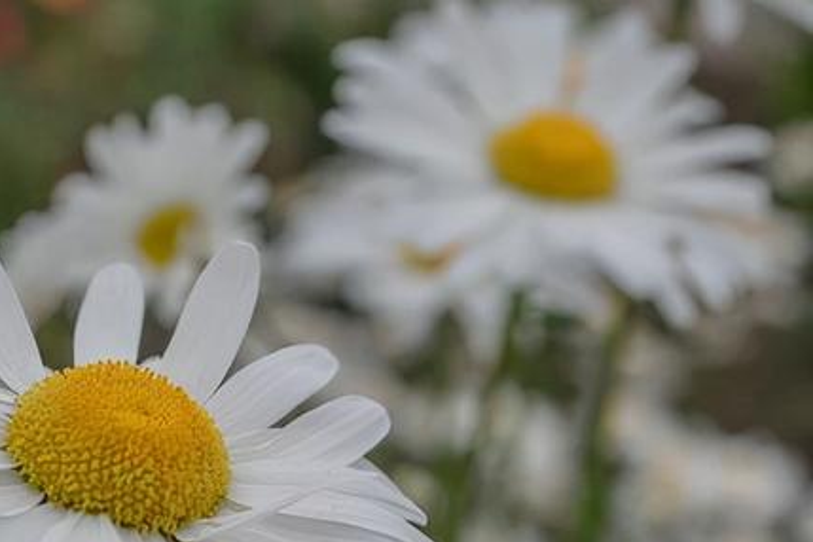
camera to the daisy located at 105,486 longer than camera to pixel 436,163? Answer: no
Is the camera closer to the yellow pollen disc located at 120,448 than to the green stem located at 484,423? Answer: yes
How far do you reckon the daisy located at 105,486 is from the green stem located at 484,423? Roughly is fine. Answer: around 17 centimetres
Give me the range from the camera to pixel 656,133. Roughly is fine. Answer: around 44 centimetres
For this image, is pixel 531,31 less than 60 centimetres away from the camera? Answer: yes
